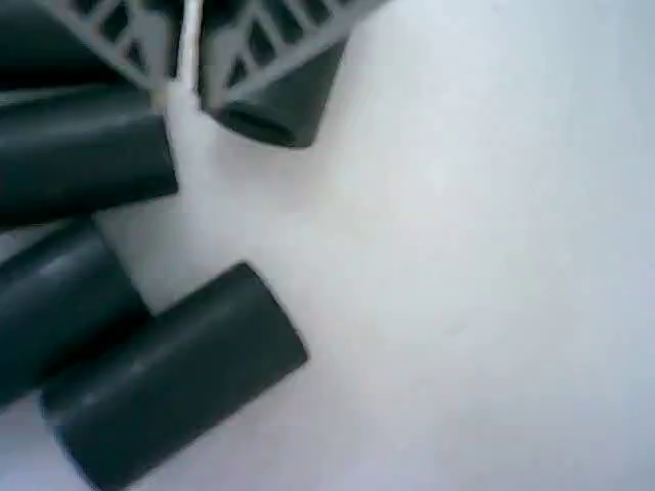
Q1. Could you tell me how far apart the point at (396, 441) and the point at (595, 190) really are? Roughly is fine.
A1. 130 mm

Q2. Could you tell me how far apart the point at (575, 378) and the point at (475, 64) really are? Roughly is fine.
A2. 134 mm

Q3. Could you tell me how far apart the point at (638, 303) and the point at (481, 89) really are? Roughly is fine.
A3. 110 mm

Q4. Give the depth of the point at (481, 89) relative to the camera. Roughly is fine.
A4. 182 mm

Q5. For this image, determine the depth of the point at (595, 190). Roughly is fine.
A5. 188 mm

